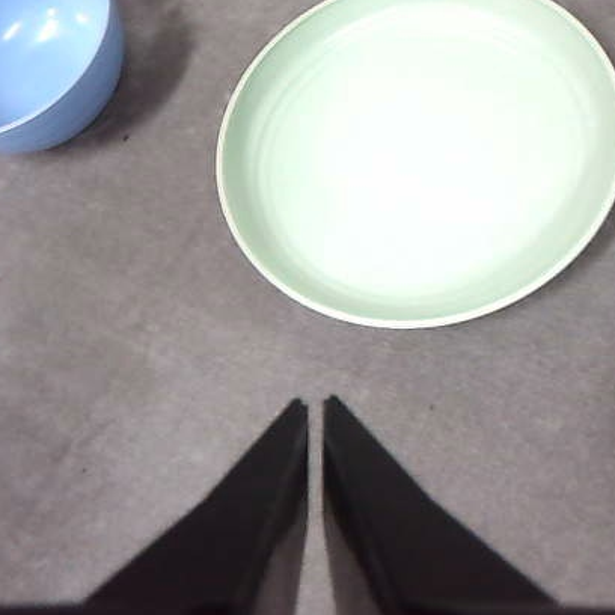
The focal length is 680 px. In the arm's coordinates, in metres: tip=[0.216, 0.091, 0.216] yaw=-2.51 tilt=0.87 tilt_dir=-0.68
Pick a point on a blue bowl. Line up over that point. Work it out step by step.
Blue bowl: pixel (9, 64)
Spot straight below the gripper: (440, 524)
Error right in the image: about -0.246 m
Error up in the image: about 0.274 m
Image right, in the arm's axes = (cos(yaw), sin(yaw)) = (cos(-2.51), sin(-2.51)) = (-0.807, -0.590)
Image up, in the arm's axes = (-sin(yaw), cos(yaw)) = (0.590, -0.807)
Move = error right * image right + error up * image up = -0.246 * (-0.807, -0.590) + 0.274 * (0.590, -0.807) = (0.360, -0.076) m
Goal = tip + move = (0.216, 0.091) + (0.360, -0.076) = (0.576, 0.015) m
Length of the move = sqrt(0.360^2 + (-0.076)^2) = 0.368 m
Lined up before the move (within 0.02 m)? 0.368 >= 0.02, so no
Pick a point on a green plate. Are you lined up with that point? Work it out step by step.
Green plate: pixel (422, 152)
Spot straight below the gripper: (440, 524)
Error right in the image: about 0.007 m, after correcting for the viewing angle (in raw pixels, the point is left of the landing spot)
Error up in the image: about 0.178 m
Image right, in the arm's axes = (cos(yaw), sin(yaw)) = (cos(-2.51), sin(-2.51)) = (-0.807, -0.590)
Image up, in the arm's axes = (-sin(yaw), cos(yaw)) = (0.590, -0.807)
Move = error right * image right + error up * image up = 0.007 * (-0.807, -0.590) + 0.178 * (0.590, -0.807) = (0.099, -0.148) m
Goal = tip + move = (0.216, 0.091) + (0.099, -0.148) = (0.315, -0.057) m
Length of the move = sqrt(0.099^2 + (-0.148)^2) = 0.178 m
Lined up (within 0.02 m)? 0.178 >= 0.02, so no
